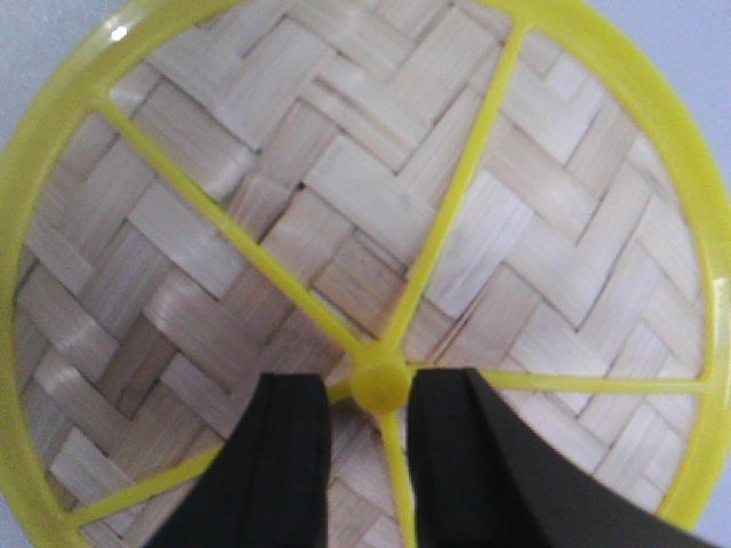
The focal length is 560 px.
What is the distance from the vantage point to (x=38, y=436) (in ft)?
0.495

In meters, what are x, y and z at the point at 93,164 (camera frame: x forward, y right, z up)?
(0.144, -0.068, 0.024)

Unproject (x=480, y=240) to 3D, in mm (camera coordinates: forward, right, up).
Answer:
(141, 30, 5)

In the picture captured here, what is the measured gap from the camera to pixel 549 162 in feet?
0.485

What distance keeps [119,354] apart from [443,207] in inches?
3.53

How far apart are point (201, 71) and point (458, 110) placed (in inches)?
2.60

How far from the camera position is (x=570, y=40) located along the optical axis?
0.153m

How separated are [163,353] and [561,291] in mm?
102

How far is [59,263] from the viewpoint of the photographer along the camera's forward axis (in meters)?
0.145

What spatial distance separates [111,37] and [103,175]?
3.6cm

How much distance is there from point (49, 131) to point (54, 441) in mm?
81

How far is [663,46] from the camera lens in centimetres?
17.7

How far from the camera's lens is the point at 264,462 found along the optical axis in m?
0.086

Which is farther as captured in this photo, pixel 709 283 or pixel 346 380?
pixel 709 283

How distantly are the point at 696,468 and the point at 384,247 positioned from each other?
0.116 metres

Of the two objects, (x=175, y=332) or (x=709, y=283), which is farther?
(x=709, y=283)

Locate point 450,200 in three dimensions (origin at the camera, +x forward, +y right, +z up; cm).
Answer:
(14.0, 2.2, 1.5)

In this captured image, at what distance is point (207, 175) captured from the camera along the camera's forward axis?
140 mm

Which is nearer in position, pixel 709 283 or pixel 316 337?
pixel 316 337

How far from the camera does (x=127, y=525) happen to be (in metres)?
0.150

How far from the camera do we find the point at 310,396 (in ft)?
0.340
